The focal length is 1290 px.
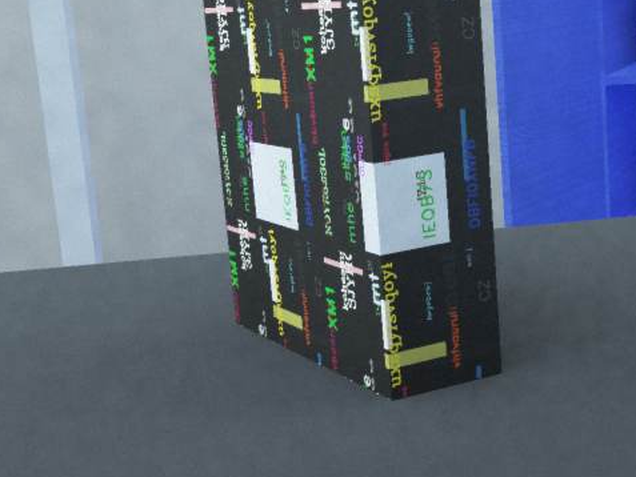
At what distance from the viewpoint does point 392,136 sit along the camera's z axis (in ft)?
1.891

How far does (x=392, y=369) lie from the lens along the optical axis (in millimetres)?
593

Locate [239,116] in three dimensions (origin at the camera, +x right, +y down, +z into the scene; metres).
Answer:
(-0.043, -0.066, 0.701)

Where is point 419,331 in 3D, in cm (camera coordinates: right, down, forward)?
(4.7, 4.3, 59.7)

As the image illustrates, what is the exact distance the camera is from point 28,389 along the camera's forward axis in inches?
26.15

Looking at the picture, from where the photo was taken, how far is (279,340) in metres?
0.703

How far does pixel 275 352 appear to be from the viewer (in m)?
0.692

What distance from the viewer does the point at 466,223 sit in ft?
1.969

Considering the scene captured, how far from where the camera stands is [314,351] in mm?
664

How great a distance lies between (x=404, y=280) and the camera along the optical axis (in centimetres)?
59.0

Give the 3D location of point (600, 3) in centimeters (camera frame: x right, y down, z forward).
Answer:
(49.9, -41.6, 228.6)

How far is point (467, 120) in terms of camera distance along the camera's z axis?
593 mm
